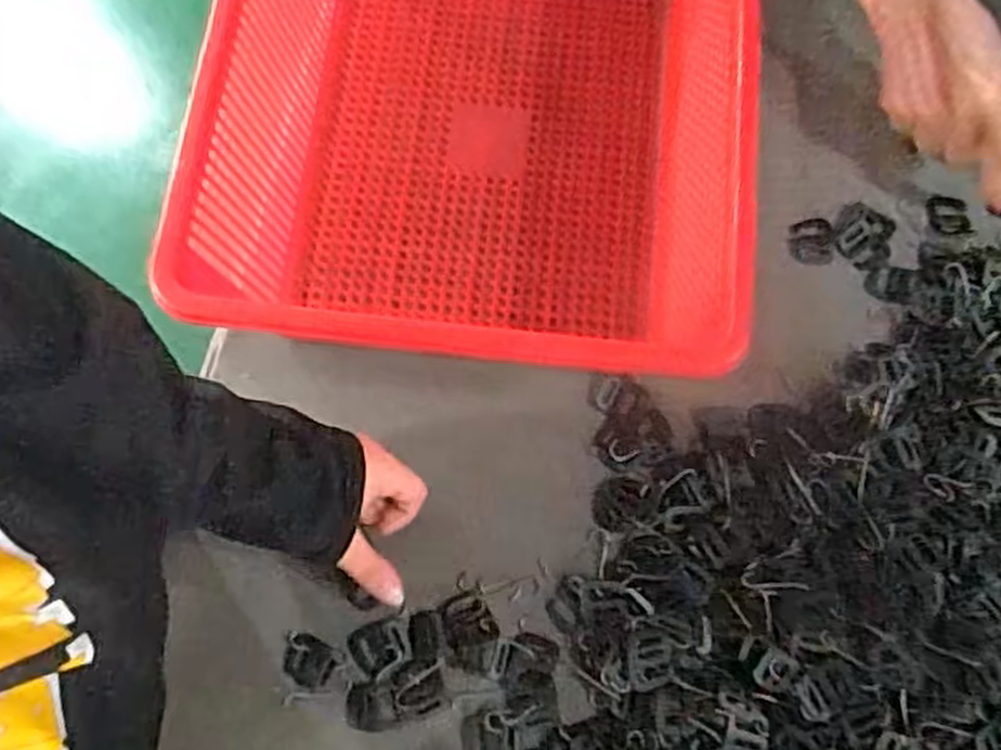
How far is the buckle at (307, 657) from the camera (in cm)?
49.2
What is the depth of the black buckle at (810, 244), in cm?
57.7
